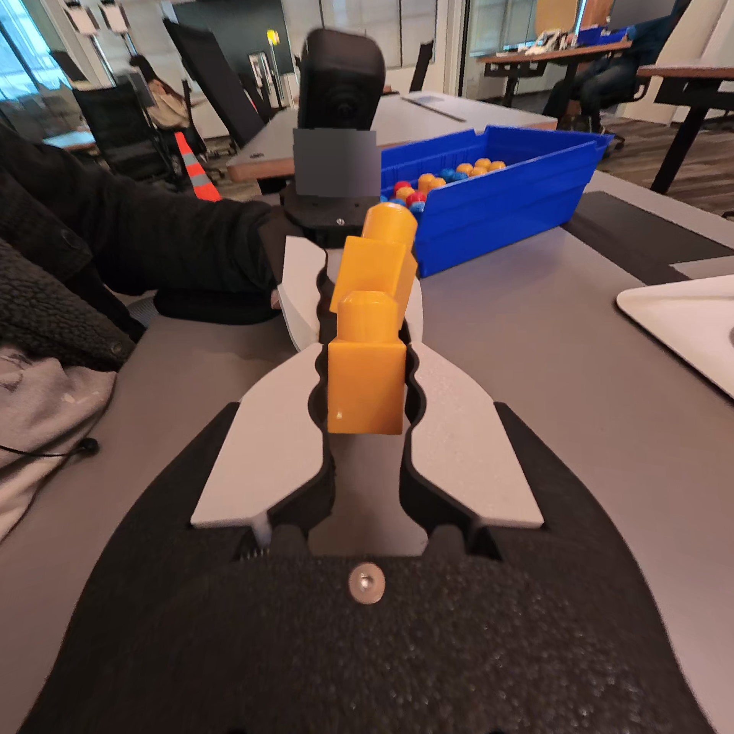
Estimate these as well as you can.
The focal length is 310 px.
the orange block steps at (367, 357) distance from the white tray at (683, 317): 0.33 meters
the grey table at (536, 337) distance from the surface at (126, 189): 0.45 meters
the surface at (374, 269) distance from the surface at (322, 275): 0.07 meters
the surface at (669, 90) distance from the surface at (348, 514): 2.42 meters
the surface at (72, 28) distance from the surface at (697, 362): 7.22 meters
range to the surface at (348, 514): 0.19 meters
